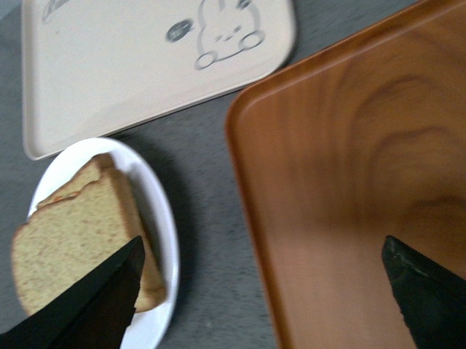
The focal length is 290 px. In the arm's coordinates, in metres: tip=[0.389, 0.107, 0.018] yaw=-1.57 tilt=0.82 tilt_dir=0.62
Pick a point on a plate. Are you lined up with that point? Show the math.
Plate: pixel (148, 327)
Going straight down, the gripper lands at: (331, 228)
Offset right in the image ≈ -0.146 m
Offset up in the image ≈ -0.088 m
Image right, in the arm's axes = (cos(yaw), sin(yaw)) = (cos(-1.57), sin(-1.57)) = (0.001, -1.000)
Image up, in the arm's axes = (-sin(yaw), cos(yaw)) = (1.000, 0.001)
Move = offset right * image right + offset up * image up = -0.146 * (0.001, -1.000) + (-0.088) * (1.000, 0.001) = (-0.088, 0.146) m
Target = tip + move = (0.389, 0.107) + (-0.088, 0.146) = (0.301, 0.253) m
Distance to move = sqrt((-0.088)^2 + 0.146^2) = 0.170 m
Lined up (within 0.02 m)? 0.170 >= 0.02, so no
